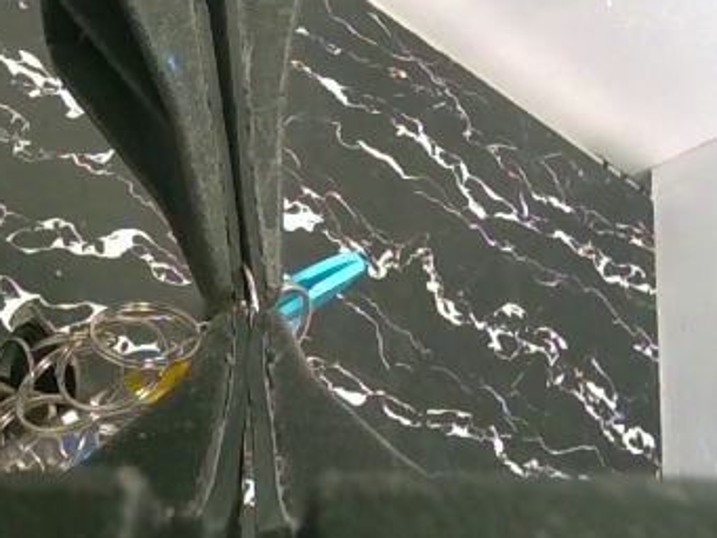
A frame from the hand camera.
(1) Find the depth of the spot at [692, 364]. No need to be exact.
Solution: The spot at [692, 364] sits about 79 cm away.
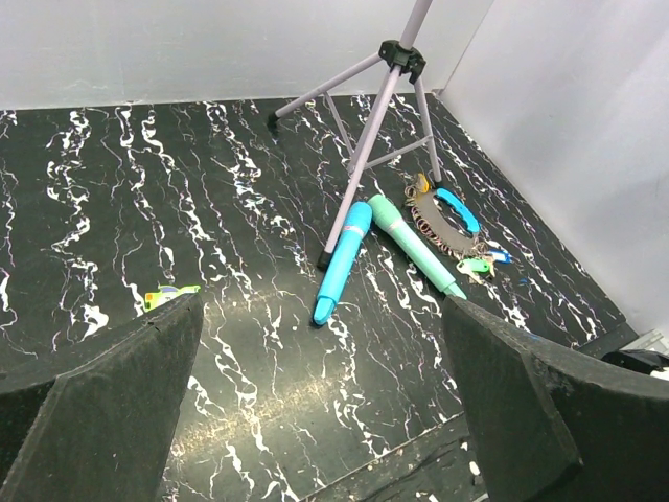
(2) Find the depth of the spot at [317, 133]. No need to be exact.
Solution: The spot at [317, 133] sits about 84 cm away.
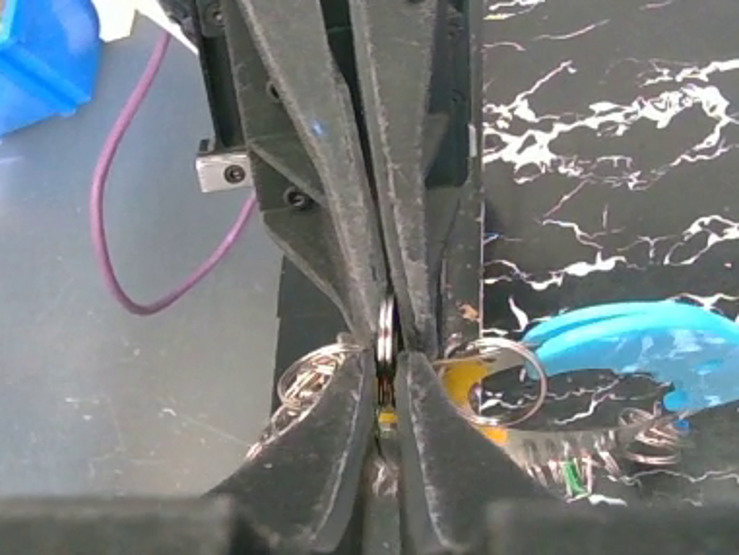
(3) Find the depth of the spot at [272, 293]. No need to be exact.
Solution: The spot at [272, 293] sits about 57 cm away.
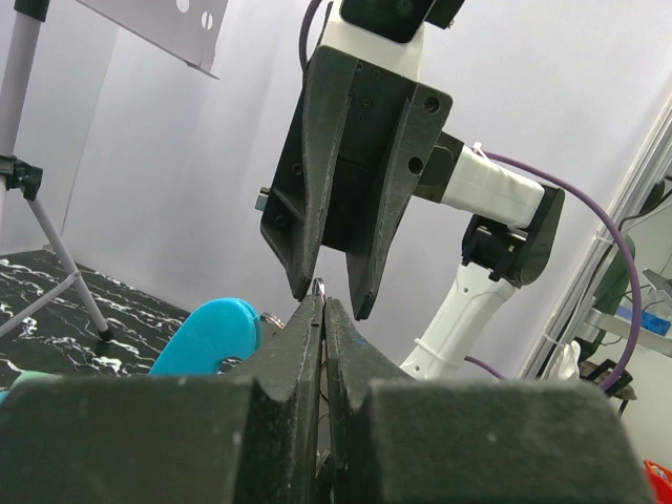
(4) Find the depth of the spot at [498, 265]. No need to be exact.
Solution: The spot at [498, 265] sits about 50 cm away.
